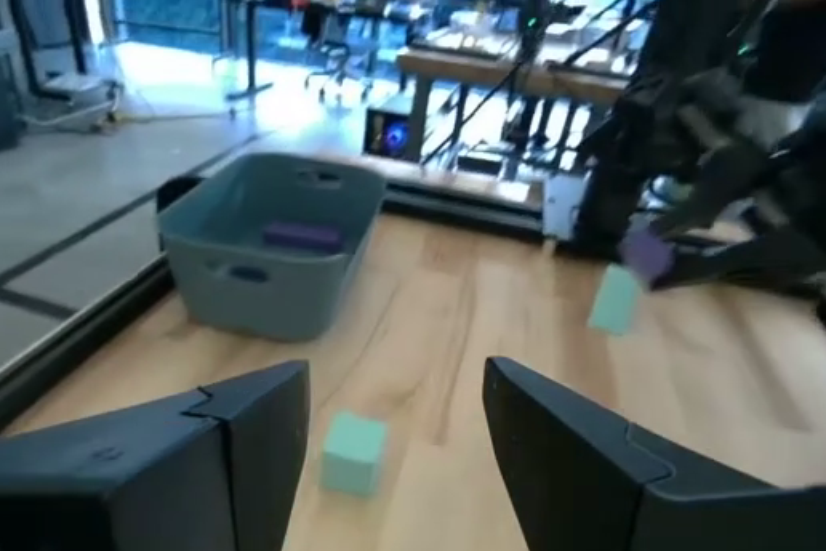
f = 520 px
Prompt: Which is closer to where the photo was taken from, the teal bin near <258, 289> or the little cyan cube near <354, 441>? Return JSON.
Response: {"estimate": "little cyan cube"}

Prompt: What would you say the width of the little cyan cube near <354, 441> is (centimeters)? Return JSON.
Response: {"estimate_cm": 3.1}

